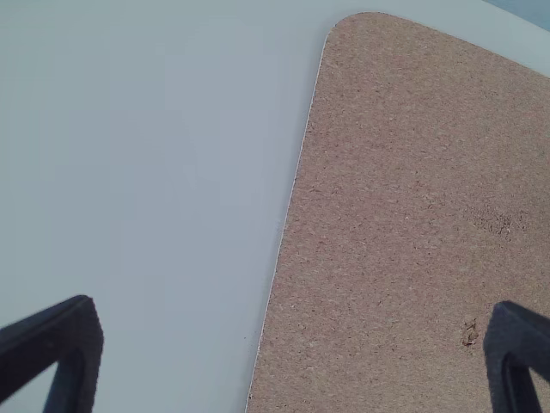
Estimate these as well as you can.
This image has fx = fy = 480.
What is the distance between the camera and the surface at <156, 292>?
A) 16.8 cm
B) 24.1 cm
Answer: B)
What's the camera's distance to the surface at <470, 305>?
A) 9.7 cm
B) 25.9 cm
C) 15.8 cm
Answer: B)
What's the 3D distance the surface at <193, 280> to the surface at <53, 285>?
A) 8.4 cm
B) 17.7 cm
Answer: A)
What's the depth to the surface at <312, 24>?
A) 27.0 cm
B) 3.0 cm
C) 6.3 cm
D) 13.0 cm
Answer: A)
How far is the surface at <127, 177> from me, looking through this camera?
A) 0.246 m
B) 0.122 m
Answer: A)
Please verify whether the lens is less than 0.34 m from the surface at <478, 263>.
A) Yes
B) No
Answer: A)
